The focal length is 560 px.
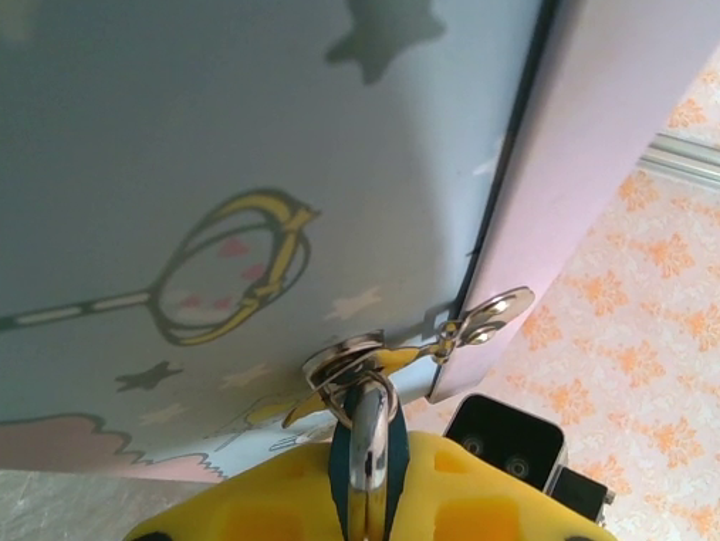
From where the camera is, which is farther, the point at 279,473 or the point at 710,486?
the point at 710,486

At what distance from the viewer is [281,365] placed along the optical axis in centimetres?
7.5

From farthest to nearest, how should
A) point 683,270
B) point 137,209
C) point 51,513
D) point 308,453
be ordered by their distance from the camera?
point 683,270
point 51,513
point 308,453
point 137,209

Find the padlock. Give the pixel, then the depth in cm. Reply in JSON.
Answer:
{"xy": [368, 493], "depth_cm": 6.7}

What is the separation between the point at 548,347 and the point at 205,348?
677 mm

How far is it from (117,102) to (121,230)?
12 mm

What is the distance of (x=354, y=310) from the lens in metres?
0.070

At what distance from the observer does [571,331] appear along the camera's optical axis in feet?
2.256

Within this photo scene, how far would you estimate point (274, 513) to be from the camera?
0.072m

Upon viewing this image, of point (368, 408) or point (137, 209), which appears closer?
point (137, 209)

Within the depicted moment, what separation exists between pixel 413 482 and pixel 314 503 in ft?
0.047

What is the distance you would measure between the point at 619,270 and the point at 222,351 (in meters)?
0.719

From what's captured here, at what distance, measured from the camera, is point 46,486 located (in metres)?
0.222

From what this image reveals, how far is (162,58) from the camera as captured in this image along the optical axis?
3.3 cm

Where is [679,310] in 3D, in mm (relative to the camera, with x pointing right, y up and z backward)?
(390, -48, -678)

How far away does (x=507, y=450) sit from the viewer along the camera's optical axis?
0.207 metres

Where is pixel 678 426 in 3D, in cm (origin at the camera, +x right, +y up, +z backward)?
(37.0, -18.2, -64.7)

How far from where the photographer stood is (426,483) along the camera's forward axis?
0.077 metres
